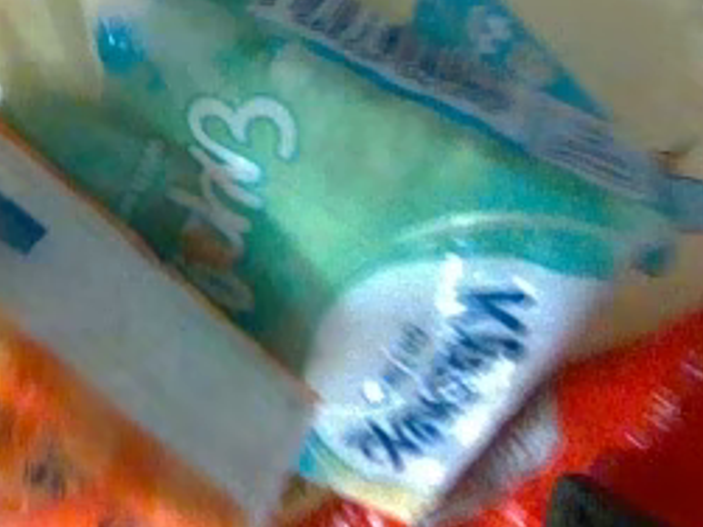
The camera sees the white strip at (105, 326) at a depth of 9 centimetres.
The straight-line distance between the green-and-white soft pack at (393, 208) and the white strip at (105, 326) is 3 centimetres.
From the viewpoint of this photo, the green-and-white soft pack at (393, 208) is 10 centimetres away.
Pixel (387, 374) has a depth from the camera of 10 centimetres.
